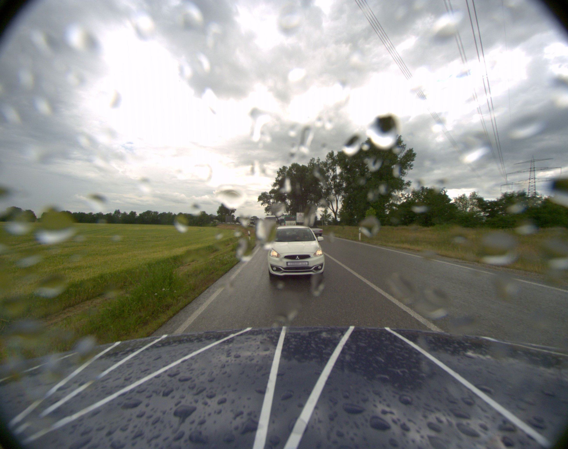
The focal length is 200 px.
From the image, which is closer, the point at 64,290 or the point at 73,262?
the point at 64,290

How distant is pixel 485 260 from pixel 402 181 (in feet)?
205

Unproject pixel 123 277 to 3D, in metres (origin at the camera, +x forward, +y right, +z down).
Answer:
(7.69, -6.25, 1.93)

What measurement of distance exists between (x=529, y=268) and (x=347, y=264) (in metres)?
5.79

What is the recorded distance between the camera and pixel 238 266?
808 centimetres

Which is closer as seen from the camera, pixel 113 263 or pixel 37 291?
pixel 37 291

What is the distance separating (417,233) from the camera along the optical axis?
1076 inches

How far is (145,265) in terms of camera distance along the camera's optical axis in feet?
31.7

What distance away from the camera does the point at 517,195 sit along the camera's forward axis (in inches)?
1518

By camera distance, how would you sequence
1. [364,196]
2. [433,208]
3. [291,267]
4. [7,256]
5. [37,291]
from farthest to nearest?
[364,196], [433,208], [7,256], [37,291], [291,267]

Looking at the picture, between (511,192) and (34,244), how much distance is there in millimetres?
72500

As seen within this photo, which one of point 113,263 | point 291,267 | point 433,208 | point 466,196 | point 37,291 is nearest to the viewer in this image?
point 291,267

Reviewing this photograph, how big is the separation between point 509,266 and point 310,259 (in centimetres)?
710

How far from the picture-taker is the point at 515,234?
71.0 ft

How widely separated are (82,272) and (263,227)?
1728 inches

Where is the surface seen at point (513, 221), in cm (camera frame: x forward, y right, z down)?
(2981, 3407, -83)

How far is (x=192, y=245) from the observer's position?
65.8 ft

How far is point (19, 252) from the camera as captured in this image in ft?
47.7

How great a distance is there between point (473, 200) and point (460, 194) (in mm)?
2689

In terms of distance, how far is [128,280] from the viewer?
7961mm

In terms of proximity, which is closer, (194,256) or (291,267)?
(291,267)

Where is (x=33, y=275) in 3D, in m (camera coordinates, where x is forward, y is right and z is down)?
(8.18, -10.32, 2.01)

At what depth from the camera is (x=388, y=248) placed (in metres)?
12.2
